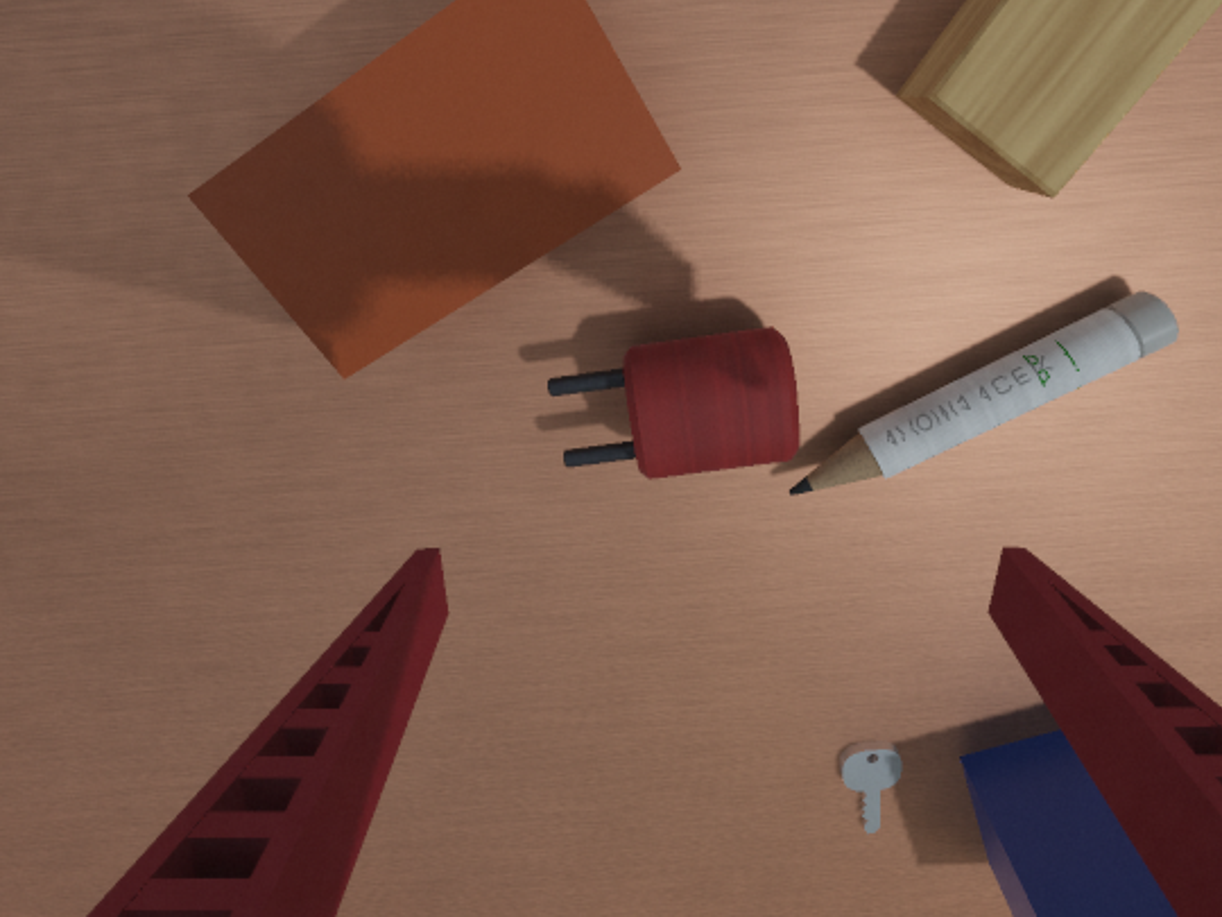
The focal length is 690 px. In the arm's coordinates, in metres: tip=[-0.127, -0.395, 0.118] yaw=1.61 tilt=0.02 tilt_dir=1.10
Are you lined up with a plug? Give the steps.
Plug: pixel (698, 404)
Spot straight below the gripper: (693, 426)
Offset right in the picture ≈ 0.000 m
Offset up in the picture ≈ 0.005 m
Picture right, in the arm's axes = (cos(yaw), sin(yaw)) = (cos(1.61), sin(1.61)) = (-0.039, 0.999)
Picture up, in the arm's axes = (-sin(yaw), cos(yaw)) = (-0.999, -0.039)
Move = offset right × picture right + offset up × picture up = 0.000 × (-0.039, 0.999) + 0.005 × (-0.999, -0.039) = (-0.005, 0.000) m
New position = tip + move = (-0.127, -0.395) + (-0.005, 0.000) = (-0.132, -0.395) m
Length of the move = √((-0.005)² + 0.000²) = 0.005 m
Lined up (within 0.02 m)? 0.005 < 0.02, so yes
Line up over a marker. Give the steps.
Marker: pixel (1001, 392)
Spot straight below the gripper: (693, 426)
Offset right in the picture ≈ 0.073 m
Offset up in the picture ≈ 0.001 m
Picture right, in the arm's axes = (cos(yaw), sin(yaw)) = (cos(1.61), sin(1.61)) = (-0.039, 0.999)
Picture up, in the arm's axes = (-sin(yaw), cos(yaw)) = (-0.999, -0.039)
Move = offset right × picture right + offset up × picture up = 0.073 × (-0.039, 0.999) + 0.001 × (-0.999, -0.039) = (-0.004, 0.073) m
New position = tip + move = (-0.127, -0.395) + (-0.004, 0.073) = (-0.131, -0.322) m
Length of the move = √((-0.004)² + 0.073²) = 0.073 m
Lined up before moving (within 0.02 m)? 0.073 ≥ 0.02, so no
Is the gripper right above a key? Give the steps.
Key: pixel (870, 775)
Spot straight below the gripper: (693, 426)
Offset right in the picture ≈ 0.063 m
Offset up in the picture ≈ -0.140 m
Picture right, in the arm's axes = (cos(yaw), sin(yaw)) = (cos(1.61), sin(1.61)) = (-0.039, 0.999)
Picture up, in the arm's axes = (-sin(yaw), cos(yaw)) = (-0.999, -0.039)
Move = offset right × picture right + offset up × picture up = 0.063 × (-0.039, 0.999) + (-0.140) × (-0.999, -0.039) = (0.137, 0.068) m
New position = tip + move = (-0.127, -0.395) + (0.137, 0.068) = (0.010, -0.327) m
Length of the move = √(0.137² + 0.068²) = 0.153 m
Lined up (within 0.02 m)? 0.153 ≥ 0.02, so no
